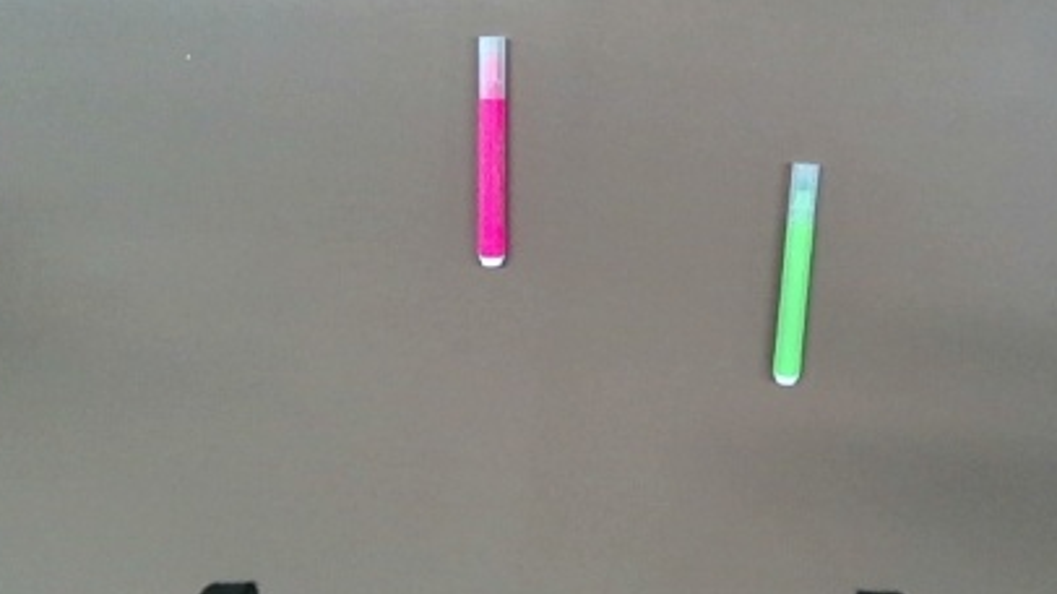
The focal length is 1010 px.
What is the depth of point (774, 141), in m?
0.588
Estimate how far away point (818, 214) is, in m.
0.595
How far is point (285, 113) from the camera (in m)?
0.588
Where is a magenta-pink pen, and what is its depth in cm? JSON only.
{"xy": [490, 48], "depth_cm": 57.8}
